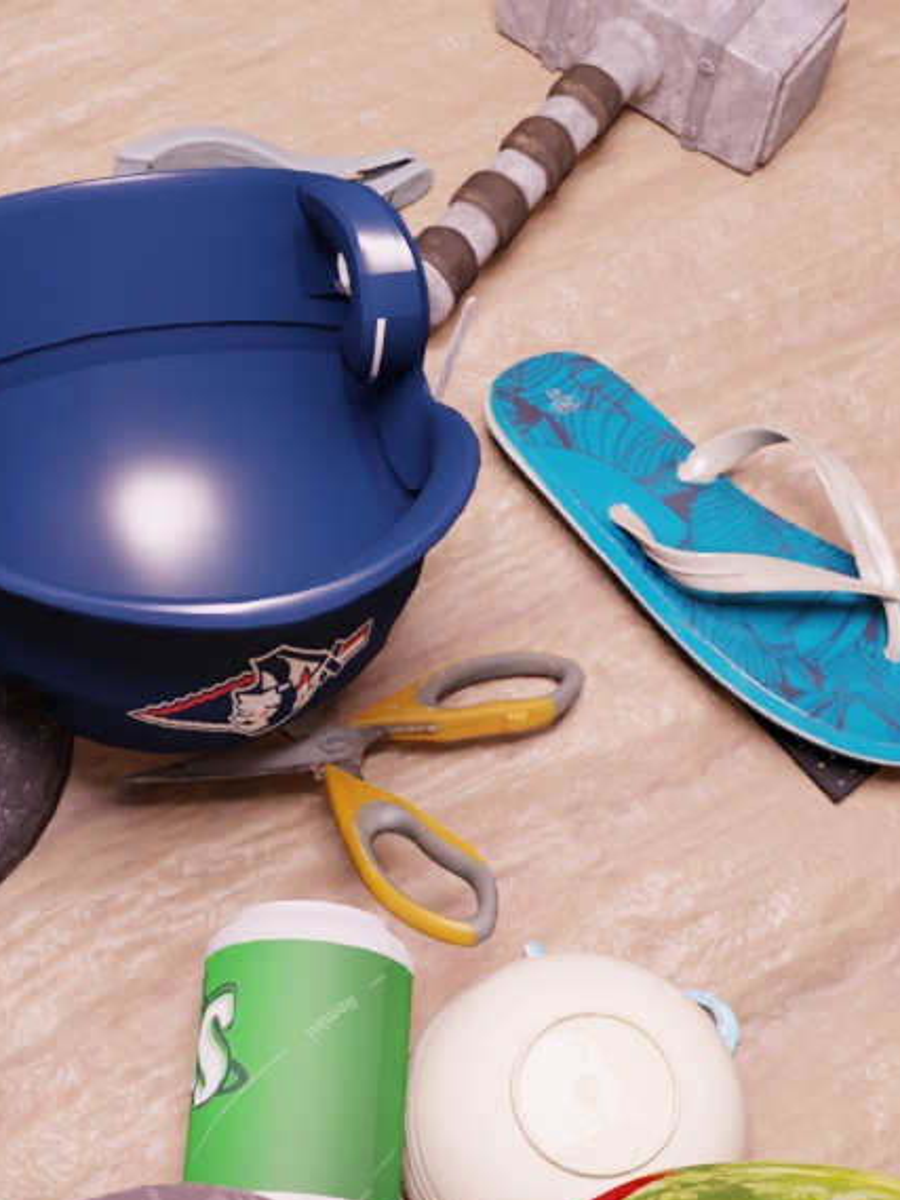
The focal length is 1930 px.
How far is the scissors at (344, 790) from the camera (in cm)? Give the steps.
Edges: (125, 784), (581, 670)
Physical size across the line of sight ≈ 20.7 cm
Size in pixels = √((581 − 125)² + (784 − 670)²) = 470 px
Distance from the camera = focal length × physical size / size in pixels = 1930 × 20.7 / 470 = 85.0 cm
